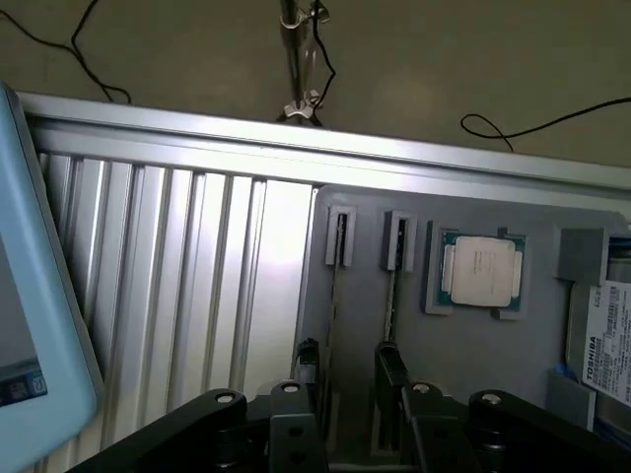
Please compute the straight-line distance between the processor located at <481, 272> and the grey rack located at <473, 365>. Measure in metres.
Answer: Approx. 0.062 m
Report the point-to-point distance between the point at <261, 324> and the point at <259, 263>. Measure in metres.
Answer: Approx. 0.040 m
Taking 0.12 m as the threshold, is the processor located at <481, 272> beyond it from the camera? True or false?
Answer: True
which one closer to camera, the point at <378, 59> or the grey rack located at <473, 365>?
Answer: The grey rack located at <473, 365>
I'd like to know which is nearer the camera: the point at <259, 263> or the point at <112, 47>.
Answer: The point at <259, 263>
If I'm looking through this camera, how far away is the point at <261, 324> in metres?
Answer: Approx. 0.253 m
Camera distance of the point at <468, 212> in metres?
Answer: Approx. 0.248 m
